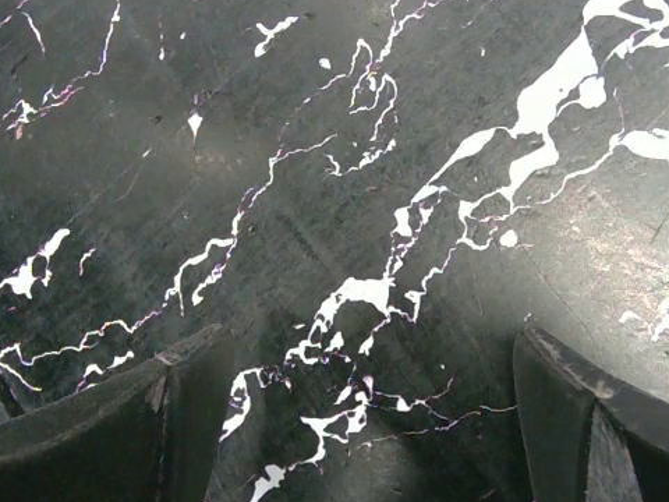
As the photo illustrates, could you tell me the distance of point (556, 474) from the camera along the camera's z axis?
0.105 meters

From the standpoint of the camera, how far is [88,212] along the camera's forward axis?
0.194 meters

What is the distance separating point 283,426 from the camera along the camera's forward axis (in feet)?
0.548

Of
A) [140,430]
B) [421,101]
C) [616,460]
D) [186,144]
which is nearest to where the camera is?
[616,460]

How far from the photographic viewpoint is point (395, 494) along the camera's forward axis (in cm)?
15.5

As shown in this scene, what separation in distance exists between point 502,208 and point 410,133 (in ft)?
0.107

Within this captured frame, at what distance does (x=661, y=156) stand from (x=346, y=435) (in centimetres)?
10.9

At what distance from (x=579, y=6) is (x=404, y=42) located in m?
0.047

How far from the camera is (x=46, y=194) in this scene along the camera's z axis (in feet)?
0.656

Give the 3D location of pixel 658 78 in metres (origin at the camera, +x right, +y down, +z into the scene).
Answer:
(0.082, -0.044, 0.146)

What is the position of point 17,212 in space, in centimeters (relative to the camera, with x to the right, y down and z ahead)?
(-9.9, -1.2, 20.3)

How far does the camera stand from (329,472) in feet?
0.530

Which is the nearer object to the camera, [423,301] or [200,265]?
[423,301]

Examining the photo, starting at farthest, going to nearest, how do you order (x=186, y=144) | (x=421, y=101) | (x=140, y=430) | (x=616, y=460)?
(x=186, y=144), (x=421, y=101), (x=140, y=430), (x=616, y=460)

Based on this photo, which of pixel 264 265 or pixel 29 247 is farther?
pixel 29 247

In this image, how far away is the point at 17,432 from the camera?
88 millimetres

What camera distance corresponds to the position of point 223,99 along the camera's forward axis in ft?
0.604

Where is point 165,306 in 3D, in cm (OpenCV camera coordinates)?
(-4.9, 1.6, 18.2)

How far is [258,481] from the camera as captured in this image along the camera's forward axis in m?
0.167

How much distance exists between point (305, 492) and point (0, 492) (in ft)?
0.359

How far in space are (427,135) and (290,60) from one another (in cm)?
4.7

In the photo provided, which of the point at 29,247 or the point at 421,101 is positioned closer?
the point at 421,101

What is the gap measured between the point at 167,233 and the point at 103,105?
1.86 inches
